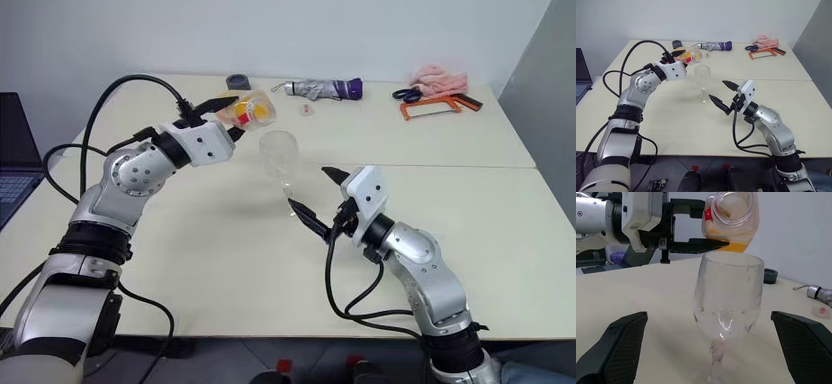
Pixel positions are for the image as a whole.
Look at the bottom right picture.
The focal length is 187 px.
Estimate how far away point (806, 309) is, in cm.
46.2
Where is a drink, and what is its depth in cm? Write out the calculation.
Pixel: (731, 238)
Edges: (702, 219), (759, 219)
Apparent size = 759 - 702 = 57 px
True size ≈ 6.2 cm
Depth = focal length * true size / apparent size = 187 * 6.2 / 57 = 20.3 cm
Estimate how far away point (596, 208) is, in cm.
21.9
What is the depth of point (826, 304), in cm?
49.1
